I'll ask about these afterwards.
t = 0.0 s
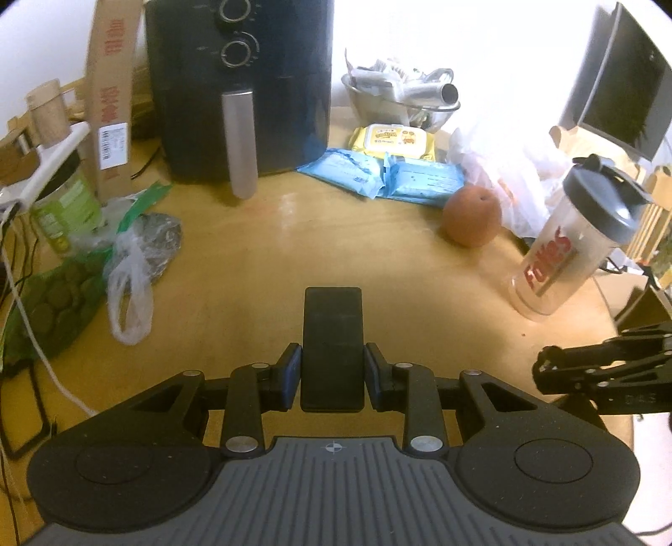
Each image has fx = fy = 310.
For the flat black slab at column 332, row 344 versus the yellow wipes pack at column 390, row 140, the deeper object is the yellow wipes pack.
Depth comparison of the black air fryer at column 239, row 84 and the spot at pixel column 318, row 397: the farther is the black air fryer at column 239, row 84.
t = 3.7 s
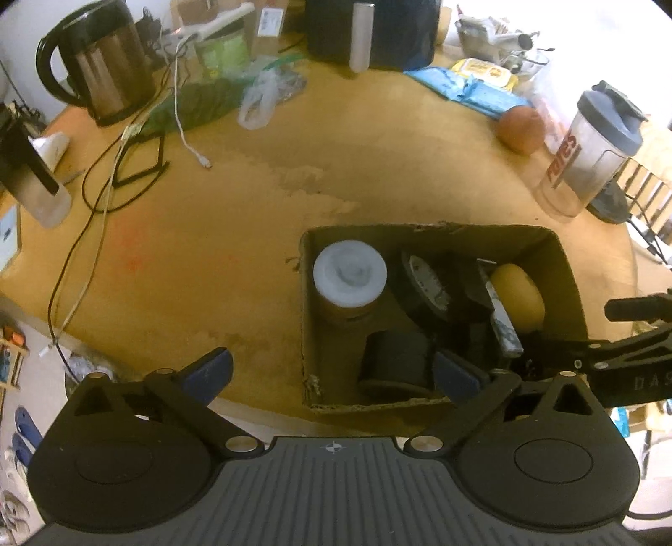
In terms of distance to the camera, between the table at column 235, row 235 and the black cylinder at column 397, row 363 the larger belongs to the table.
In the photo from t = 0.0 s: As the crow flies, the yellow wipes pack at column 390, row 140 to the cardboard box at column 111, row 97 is 16.2 inches.
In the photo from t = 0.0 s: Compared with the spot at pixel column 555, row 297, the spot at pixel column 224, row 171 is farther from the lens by 4.7 inches.
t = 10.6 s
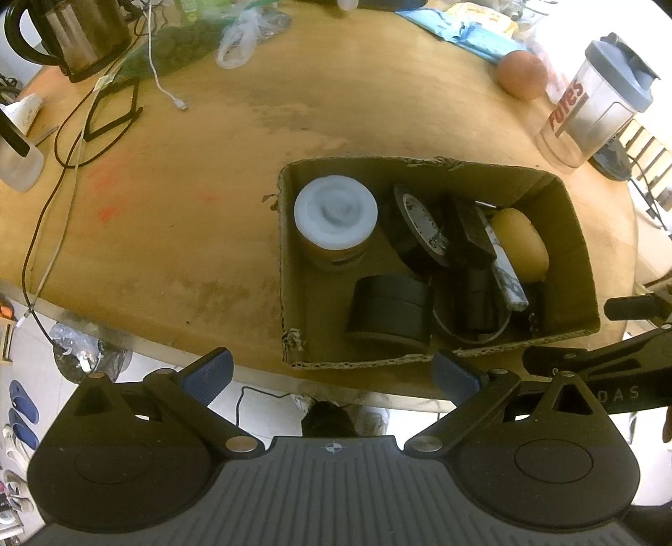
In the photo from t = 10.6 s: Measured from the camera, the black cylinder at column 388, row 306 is 7.4 inches away.
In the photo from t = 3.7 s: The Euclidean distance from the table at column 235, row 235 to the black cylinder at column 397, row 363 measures 8.6 inches.
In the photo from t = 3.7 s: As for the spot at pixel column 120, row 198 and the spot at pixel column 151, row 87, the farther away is the spot at pixel column 151, row 87.
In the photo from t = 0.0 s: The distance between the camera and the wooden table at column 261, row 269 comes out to 13.0 inches.
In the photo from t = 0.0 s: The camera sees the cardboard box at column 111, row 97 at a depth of 10.3 inches.
